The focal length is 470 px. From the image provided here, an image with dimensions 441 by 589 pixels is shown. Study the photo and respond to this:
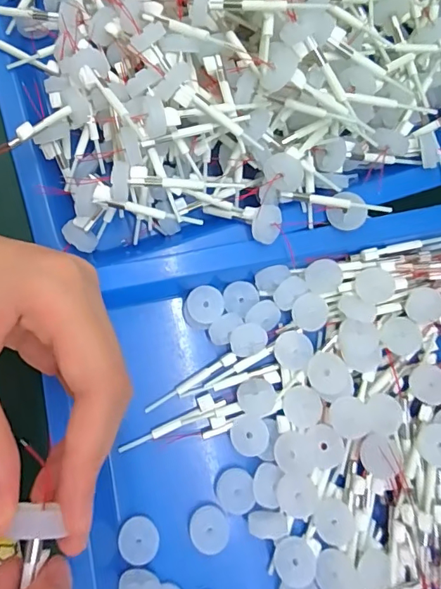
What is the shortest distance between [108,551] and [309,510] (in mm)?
110

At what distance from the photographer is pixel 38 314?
0.158 metres

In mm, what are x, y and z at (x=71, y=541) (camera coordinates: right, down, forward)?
(-50, 76, 167)

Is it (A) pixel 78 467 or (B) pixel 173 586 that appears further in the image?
(B) pixel 173 586

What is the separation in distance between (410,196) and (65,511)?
9.50 inches

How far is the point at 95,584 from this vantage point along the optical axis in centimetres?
28.2

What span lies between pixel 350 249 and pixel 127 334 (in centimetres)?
14.0

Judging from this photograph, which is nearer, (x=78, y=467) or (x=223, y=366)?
(x=78, y=467)

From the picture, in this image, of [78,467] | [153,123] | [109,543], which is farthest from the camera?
[109,543]

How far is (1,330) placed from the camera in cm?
16.3

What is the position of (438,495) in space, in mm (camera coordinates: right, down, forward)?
(113, 100, 297)

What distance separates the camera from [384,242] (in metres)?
0.288

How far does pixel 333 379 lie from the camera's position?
11.01 inches

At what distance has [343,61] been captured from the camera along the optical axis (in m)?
0.241

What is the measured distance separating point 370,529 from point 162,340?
0.485 ft

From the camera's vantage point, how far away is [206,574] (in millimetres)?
291

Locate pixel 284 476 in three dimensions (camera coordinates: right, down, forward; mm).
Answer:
(31, 91, 287)

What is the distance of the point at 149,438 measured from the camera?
0.928ft

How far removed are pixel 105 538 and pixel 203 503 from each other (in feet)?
0.183

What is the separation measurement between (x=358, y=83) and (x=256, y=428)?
0.646ft

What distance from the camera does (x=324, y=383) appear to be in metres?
0.281

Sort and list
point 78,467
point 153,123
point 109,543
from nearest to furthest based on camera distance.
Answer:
point 78,467 → point 153,123 → point 109,543
